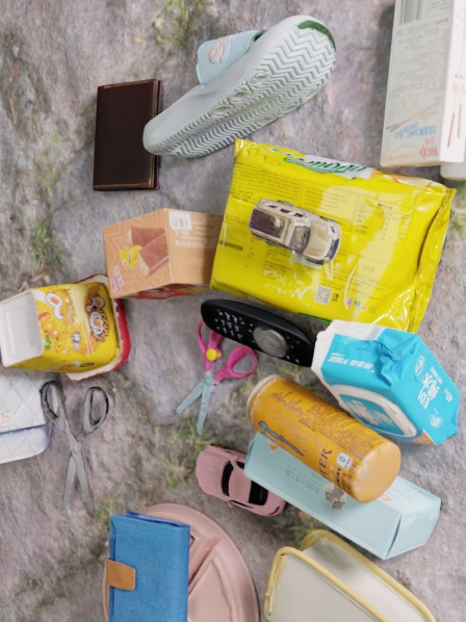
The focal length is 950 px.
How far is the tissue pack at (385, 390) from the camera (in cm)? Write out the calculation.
Edges: (321, 382), (454, 382)
Physical span across the view ≈ 11.4 cm
Span in the image = 454 - 321 = 133 px
Depth = focal length · physical span / span in the image = 950 · 11.4 / 133 = 81.4 cm
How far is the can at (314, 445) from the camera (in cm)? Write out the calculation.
Edges: (253, 390), (392, 483)
Physical span across the view ≈ 14.9 cm
Span in the image = √((392 - 253)² + (483 - 390)²) = 167 px
Depth = focal length · physical span / span in the image = 950 · 14.9 / 167 = 84.8 cm
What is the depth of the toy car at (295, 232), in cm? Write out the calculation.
Edges: (250, 214), (338, 248)
Physical span across the view ≈ 8.4 cm
Span in the image = √((338 - 250)² + (248 - 214)²) = 94 px
Depth = focal length · physical span / span in the image = 950 · 8.4 / 94 = 84.9 cm
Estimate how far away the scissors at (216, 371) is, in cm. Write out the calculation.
Edges: (246, 345), (197, 434)
Physical span across the view ≈ 10.9 cm
Span in the image = √((246 - 197)² + (434 - 345)²) = 102 px
Depth = focal length · physical span / span in the image = 950 · 10.9 / 102 = 101.5 cm
